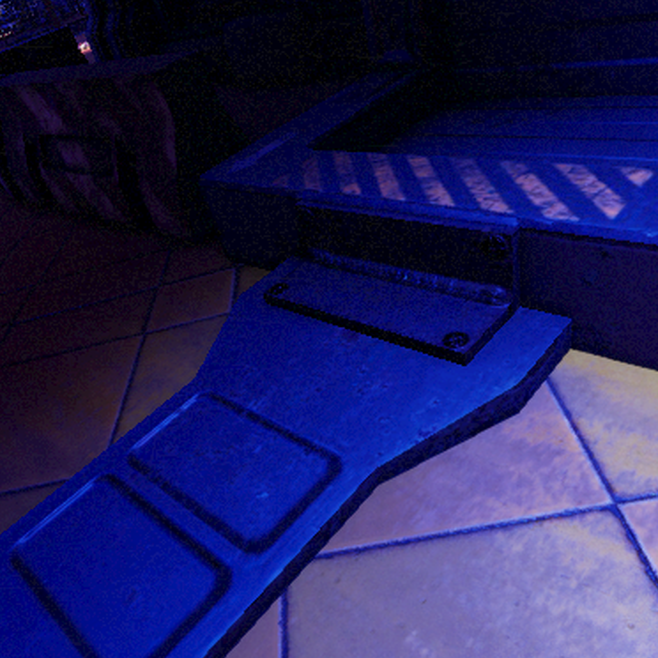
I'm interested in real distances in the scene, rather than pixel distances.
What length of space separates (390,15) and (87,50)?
40.7 ft

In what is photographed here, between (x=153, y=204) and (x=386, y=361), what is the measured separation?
213 centimetres

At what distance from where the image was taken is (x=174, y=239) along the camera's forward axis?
3.52 meters

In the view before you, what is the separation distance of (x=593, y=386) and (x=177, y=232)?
250 centimetres

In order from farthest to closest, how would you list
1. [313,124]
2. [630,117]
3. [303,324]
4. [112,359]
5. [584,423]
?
[313,124]
[630,117]
[112,359]
[303,324]
[584,423]

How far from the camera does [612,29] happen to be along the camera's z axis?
295 cm

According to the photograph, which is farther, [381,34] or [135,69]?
[381,34]

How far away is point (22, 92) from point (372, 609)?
168 inches

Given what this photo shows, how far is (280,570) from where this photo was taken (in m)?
1.39

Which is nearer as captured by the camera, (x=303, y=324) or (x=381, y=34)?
(x=303, y=324)

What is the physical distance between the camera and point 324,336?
6.96 ft

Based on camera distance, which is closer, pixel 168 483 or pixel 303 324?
pixel 168 483

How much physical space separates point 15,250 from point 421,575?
12.7ft

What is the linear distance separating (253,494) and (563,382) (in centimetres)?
103

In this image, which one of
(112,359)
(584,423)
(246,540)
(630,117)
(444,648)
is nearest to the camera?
(444,648)

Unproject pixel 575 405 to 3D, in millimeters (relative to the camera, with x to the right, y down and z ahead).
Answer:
(742, 244, 1739)

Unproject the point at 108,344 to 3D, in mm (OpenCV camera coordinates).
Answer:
(-1067, 85, 2687)

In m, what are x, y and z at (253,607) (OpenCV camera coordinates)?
(-0.19, 0.71, 1.34)

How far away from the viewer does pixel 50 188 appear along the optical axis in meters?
4.38

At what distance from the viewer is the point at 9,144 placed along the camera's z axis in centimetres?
463

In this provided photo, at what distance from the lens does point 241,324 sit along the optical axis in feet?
7.68

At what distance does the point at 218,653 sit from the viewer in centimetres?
128

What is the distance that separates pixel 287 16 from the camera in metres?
5.60
